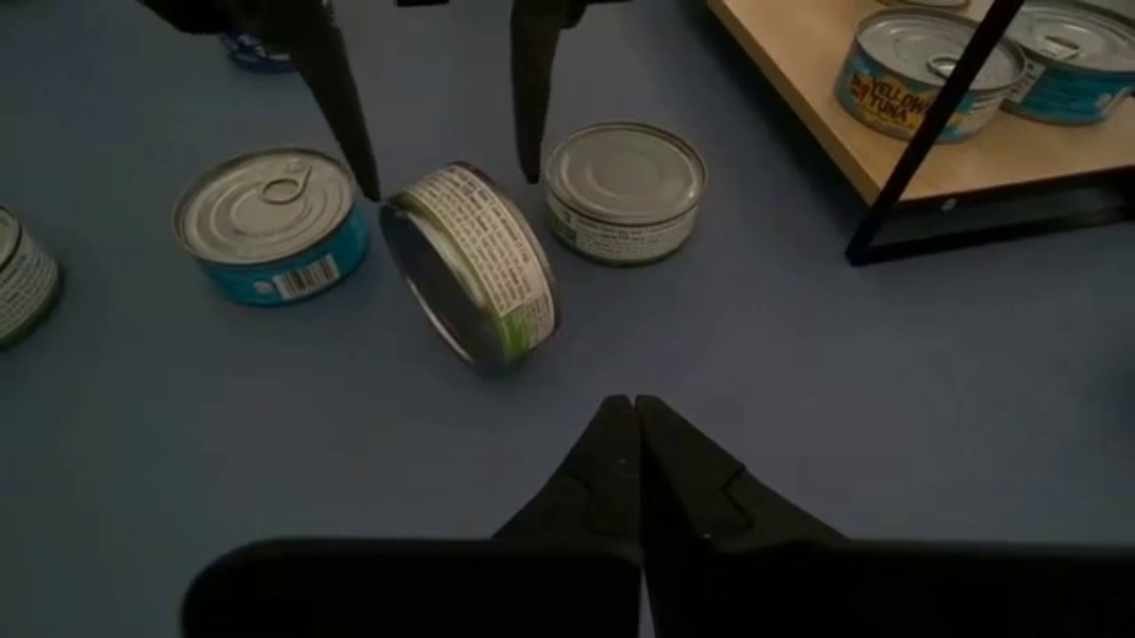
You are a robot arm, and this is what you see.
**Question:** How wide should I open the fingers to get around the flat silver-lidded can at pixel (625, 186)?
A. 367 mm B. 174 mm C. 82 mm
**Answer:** C

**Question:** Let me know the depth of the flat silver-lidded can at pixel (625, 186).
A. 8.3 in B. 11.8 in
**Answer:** B

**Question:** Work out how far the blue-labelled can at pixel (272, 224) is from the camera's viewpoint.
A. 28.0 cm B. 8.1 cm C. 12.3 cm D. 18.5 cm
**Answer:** A

